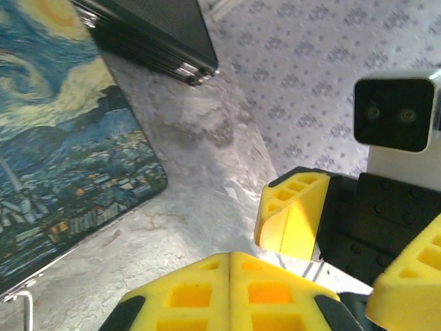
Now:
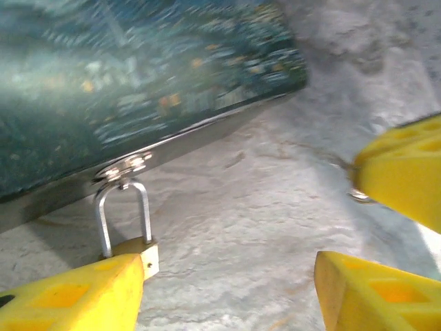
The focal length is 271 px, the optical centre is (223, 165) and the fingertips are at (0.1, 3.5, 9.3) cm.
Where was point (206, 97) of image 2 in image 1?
[88, 218]
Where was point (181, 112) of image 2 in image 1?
[68, 235]
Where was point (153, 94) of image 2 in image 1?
[45, 225]
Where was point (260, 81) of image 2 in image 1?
[130, 195]
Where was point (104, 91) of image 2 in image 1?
[3, 233]
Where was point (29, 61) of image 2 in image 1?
out of view
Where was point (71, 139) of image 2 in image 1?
out of view
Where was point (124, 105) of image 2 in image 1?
[21, 240]
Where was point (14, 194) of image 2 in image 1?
out of view
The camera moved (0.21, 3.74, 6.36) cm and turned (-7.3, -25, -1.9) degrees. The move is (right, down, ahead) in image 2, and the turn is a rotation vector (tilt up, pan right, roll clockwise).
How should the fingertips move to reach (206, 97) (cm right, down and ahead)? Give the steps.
Same point in image 1: (88, 218)
Lens distortion: small
With the camera's turn undone = (88, 218) rotated by (7.3, 25, 1.9) degrees = (216, 177)
Parallax in y = 177 - 97 = 80 px
Pixels from centre = 177 - 165 = 12 px
Depth = (focal length * move down - pixels from centre * move ahead) / parallax = (271 * 3.74 - 12 * 6.36) / 80 = (1013.54 - 76.32) / 80 = 937.22 / 80 = 11.7 cm
Right of the camera = (x - centre x) * depth / focal length = (206 - 223) * 11.7 / 271 = -0.7 cm
Down from the camera = (y - centre y) * depth / focal length = (97 - 165) * 11.7 / 271 = -2.9 cm
From the fingertips = (right, down, depth) - fingertips = (-0.7, -2.9, 11.7) - (0.1, 3.5, 9.3) = (-0.8, -6.4, 2.4) cm
Would closing now pinch that exact spot? no
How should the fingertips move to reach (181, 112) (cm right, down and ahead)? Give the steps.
Same point in image 1: (68, 235)
Lens distortion: small
With the camera's turn undone = (68, 235) rotated by (7.3, 25, 1.9) degrees = (201, 190)
Parallax in y = 190 - 112 = 78 px
Pixels from centre = 190 - 165 = 25 px
Depth = (focal length * move down - pixels from centre * move ahead) / parallax = (271 * 3.74 - 25 * 6.36) / 78 = (1013.54 - 159) / 78 = 854.54 / 78 = 11.0 cm
Right of the camera = (x - centre x) * depth / focal length = (181 - 223) * 11.0 / 271 = -1.7 cm
Down from the camera = (y - centre y) * depth / focal length = (112 - 165) * 11.0 / 271 = -2.2 cm
From the fingertips = (right, down, depth) - fingertips = (-1.7, -2.2, 11.0) - (0.1, 3.5, 9.3) = (-1.8, -5.7, 1.7) cm
Would closing now pinch that exact spot? no
